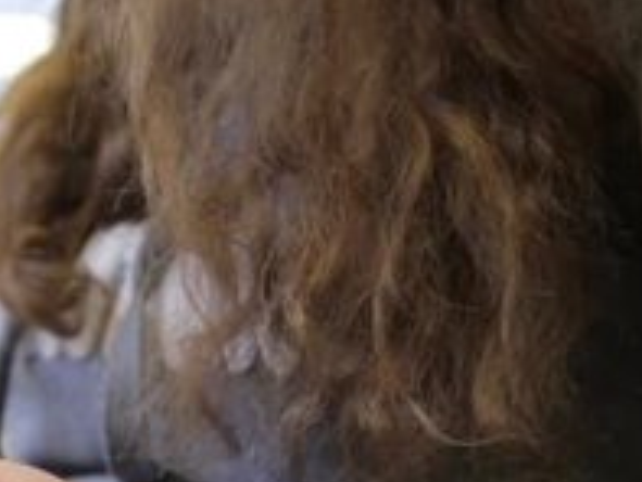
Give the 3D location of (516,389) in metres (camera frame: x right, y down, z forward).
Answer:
(0.07, 0.05, 0.88)

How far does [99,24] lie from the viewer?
3.85 ft

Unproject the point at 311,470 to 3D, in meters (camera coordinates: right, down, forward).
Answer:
(0.00, 0.08, 0.94)

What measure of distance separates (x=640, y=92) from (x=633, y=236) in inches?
2.5

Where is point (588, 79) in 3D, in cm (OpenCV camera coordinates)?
(10, -6, 94)

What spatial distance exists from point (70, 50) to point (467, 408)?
41 cm

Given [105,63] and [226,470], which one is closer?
[226,470]

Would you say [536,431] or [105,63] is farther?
[105,63]

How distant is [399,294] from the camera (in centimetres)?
90

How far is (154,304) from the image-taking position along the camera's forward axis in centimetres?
102

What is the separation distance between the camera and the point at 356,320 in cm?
91

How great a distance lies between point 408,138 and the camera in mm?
917

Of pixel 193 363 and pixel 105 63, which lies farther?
pixel 105 63

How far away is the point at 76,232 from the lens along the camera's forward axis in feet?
3.89

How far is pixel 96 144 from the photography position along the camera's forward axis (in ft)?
3.98

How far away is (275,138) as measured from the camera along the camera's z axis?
940mm

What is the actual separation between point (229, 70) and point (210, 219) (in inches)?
2.2

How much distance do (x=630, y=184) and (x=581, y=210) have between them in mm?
39

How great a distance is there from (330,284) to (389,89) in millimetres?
74

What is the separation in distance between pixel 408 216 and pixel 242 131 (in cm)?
8

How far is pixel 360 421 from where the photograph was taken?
0.90 m
